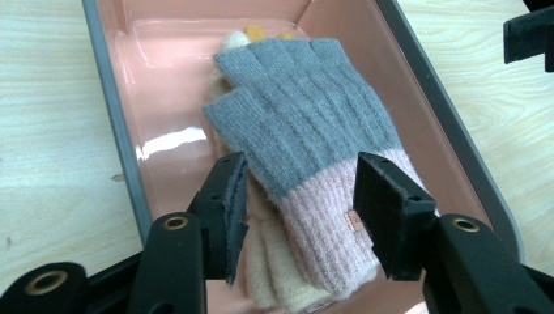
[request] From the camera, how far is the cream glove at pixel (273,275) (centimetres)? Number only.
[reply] 15.3
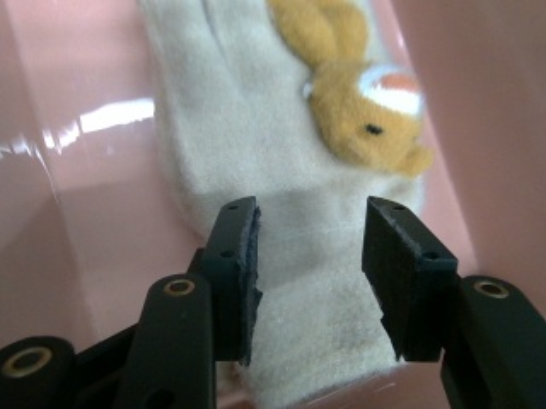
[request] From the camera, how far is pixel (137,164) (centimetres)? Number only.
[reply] 15.2
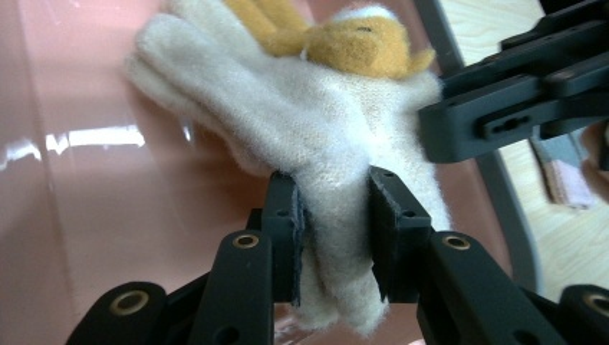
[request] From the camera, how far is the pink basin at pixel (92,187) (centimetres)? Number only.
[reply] 14.2
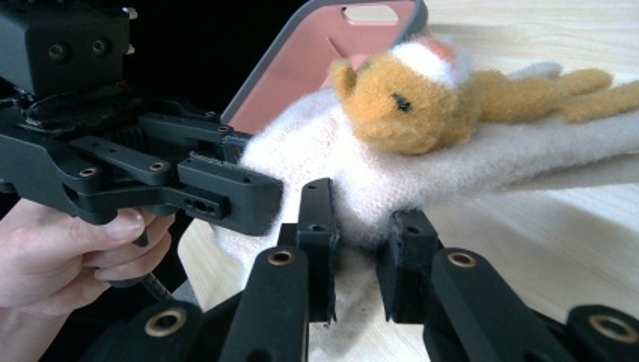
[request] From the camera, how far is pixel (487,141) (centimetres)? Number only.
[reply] 9.6
